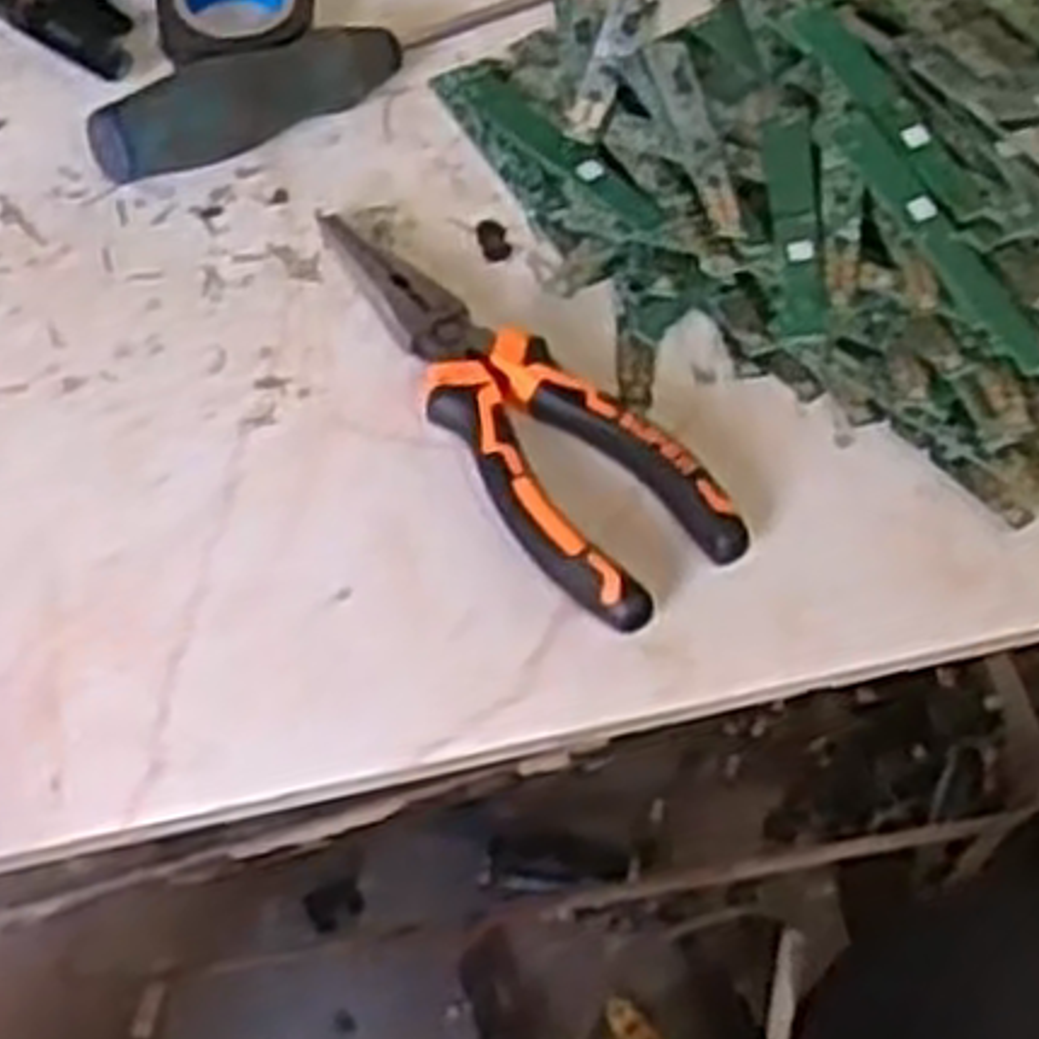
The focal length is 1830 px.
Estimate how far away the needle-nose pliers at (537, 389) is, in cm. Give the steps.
Opposite edges: (319, 214), (747, 550)
True span across the line of sight ~ 15.9 cm
Span in pixels = sqrt((747 - 319)**2 + (550 - 214)**2) = 544 px
Depth = focal length * true span / span in pixels = 1830 * 15.9 / 544 = 53.5 cm
